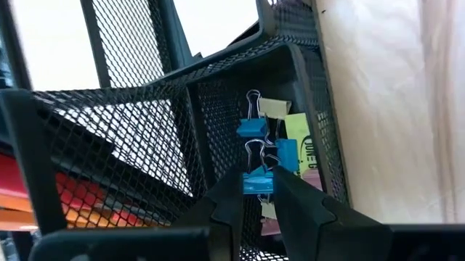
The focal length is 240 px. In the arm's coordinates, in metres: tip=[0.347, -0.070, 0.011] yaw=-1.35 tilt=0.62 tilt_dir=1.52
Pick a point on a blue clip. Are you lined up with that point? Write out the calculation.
Blue clip: at (286, 145)
Going straight down, the gripper lands at: (277, 161)
Error right in the image ≈ 0.005 m
Error up in the image ≈ 0.010 m
Image right, in the arm's axes = (cos(yaw), sin(yaw)) = (cos(-1.35), sin(-1.35)) = (0.219, -0.976)
Image up, in the arm's axes = (-sin(yaw), cos(yaw)) = (0.976, 0.219)
Move = error right · image right + error up · image up = 0.005 · (0.219, -0.976) + 0.010 · (0.976, 0.219) = (0.011, -0.003) m
Target = tip + move = (0.347, -0.070) + (0.011, -0.003) = (0.358, -0.073) m
Distance to move = √(0.011² + (-0.003)²) = 0.011 m
Lined up (within 0.02 m)? 0.011 < 0.02, so yes
